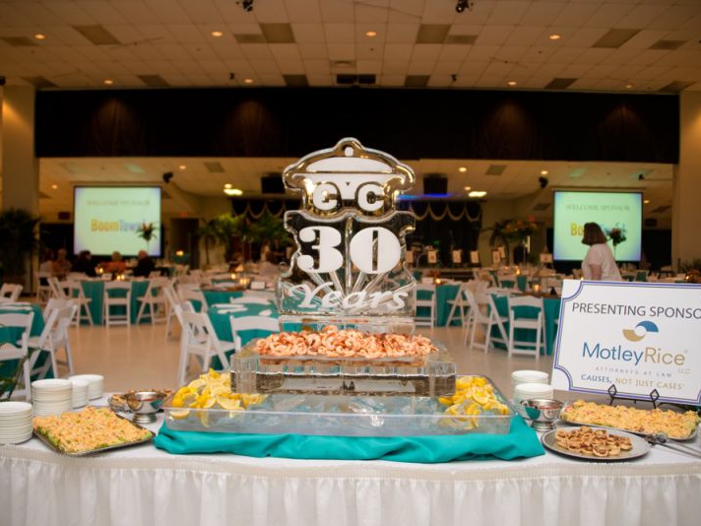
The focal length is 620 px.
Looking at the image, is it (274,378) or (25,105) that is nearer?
(274,378)

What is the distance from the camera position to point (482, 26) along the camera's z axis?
9.29m

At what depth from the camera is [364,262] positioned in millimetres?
2249

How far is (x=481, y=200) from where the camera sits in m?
21.2

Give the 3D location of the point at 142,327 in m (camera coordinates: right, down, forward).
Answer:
(-3.22, 1.00, 9.65)

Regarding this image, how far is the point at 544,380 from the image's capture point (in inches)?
91.2

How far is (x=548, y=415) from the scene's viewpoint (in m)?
2.03

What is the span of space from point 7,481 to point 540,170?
51.8 feet

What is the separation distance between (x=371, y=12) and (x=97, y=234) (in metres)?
11.0

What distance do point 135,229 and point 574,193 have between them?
11987 mm

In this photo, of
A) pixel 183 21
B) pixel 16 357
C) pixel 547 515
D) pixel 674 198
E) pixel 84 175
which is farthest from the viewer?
pixel 84 175

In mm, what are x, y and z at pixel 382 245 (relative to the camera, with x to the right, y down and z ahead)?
(117, -63, 2264)

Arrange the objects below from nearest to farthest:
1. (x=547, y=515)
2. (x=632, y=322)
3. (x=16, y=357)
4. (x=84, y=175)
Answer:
(x=547, y=515) → (x=632, y=322) → (x=16, y=357) → (x=84, y=175)

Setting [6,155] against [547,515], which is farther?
[6,155]

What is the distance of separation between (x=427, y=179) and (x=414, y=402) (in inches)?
578

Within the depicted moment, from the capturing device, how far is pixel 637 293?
2.20 meters

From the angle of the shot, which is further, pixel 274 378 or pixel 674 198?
pixel 674 198

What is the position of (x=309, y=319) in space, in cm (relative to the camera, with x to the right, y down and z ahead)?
(-15, 20, 221)

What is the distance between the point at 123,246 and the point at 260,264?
4.59m

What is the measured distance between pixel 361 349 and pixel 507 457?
540mm

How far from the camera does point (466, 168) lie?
1623cm

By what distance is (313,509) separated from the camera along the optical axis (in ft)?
5.76

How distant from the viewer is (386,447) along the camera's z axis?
1.76 m
